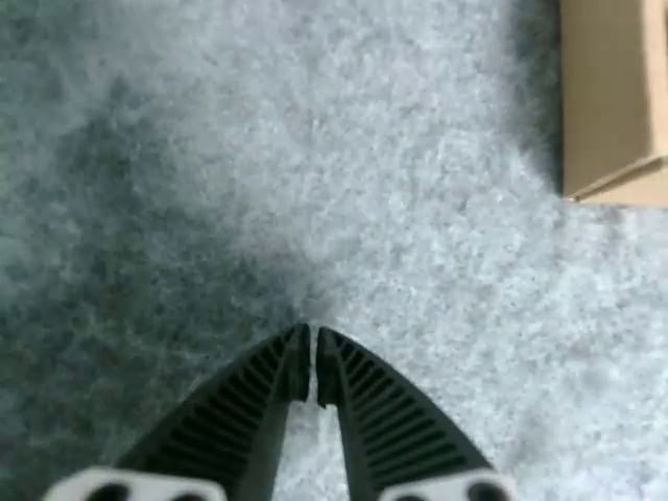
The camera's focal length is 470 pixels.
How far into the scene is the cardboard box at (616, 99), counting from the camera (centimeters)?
11.6 cm
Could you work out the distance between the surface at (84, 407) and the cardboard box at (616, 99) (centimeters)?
15.8 cm
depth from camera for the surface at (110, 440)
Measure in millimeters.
126 mm
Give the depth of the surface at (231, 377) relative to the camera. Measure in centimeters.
10.0 cm
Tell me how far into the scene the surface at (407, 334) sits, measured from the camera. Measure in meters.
0.133 m
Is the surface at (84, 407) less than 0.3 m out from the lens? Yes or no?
Yes
